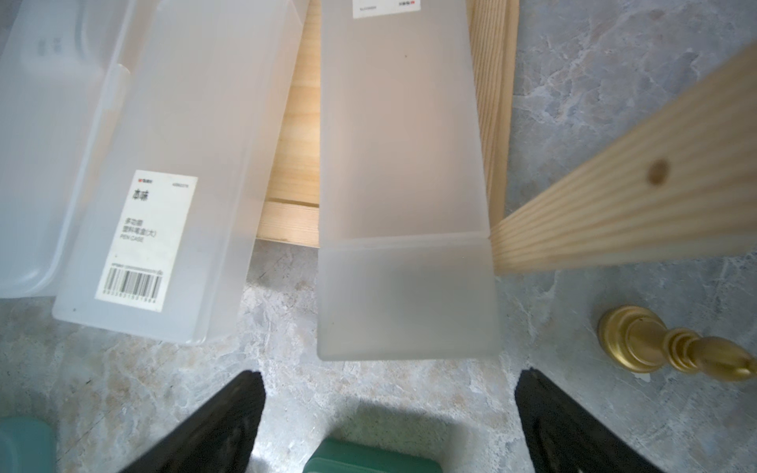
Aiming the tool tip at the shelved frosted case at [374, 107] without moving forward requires 0.005 metres to the left and 0.082 metres up.
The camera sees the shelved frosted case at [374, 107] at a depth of 0.126 metres.
